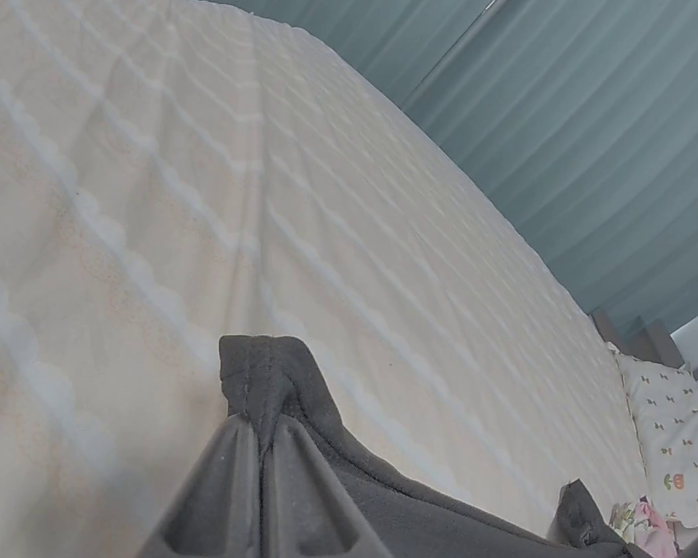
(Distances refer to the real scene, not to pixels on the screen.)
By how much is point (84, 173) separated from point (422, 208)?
49.5cm

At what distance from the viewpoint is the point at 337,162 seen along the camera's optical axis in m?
0.444

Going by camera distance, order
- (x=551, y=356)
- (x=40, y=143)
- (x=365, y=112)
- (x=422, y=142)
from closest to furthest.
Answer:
(x=40, y=143)
(x=551, y=356)
(x=365, y=112)
(x=422, y=142)

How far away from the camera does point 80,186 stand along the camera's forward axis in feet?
0.551

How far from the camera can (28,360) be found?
4.30 inches

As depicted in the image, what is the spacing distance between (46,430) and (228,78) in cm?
43.2

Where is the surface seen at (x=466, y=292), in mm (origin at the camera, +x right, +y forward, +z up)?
(163, 487, -20)

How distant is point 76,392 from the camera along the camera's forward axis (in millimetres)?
120

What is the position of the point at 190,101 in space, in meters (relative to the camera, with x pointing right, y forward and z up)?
(-0.156, 0.299, 0.183)

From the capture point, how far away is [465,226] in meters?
0.689

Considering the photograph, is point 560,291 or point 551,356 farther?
point 560,291

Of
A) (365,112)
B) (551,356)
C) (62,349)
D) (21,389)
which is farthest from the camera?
(365,112)

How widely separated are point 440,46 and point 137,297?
1.450 metres

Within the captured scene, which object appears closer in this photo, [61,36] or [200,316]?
[200,316]

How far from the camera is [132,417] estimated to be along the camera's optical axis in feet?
0.437

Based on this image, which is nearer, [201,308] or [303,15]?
[201,308]

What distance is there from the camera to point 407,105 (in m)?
1.328

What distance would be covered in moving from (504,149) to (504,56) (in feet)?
1.175

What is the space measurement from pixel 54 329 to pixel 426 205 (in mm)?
561

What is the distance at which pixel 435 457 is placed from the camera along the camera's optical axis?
0.866ft

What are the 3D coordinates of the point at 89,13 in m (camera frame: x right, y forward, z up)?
(-0.304, 0.271, 0.332)

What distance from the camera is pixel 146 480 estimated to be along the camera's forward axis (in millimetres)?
123

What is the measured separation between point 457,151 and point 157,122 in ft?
4.394
